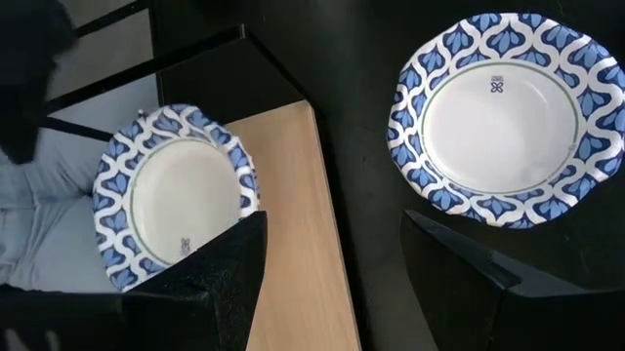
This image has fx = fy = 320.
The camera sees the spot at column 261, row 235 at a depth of 9.4 cm.
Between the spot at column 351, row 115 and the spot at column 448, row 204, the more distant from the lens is the spot at column 351, row 115.
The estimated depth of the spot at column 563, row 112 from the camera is 27.6 cm.
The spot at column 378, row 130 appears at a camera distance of 33.9 cm.
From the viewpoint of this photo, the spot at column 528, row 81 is 29.5 cm away.
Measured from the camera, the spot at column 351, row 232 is 33.7 cm away.
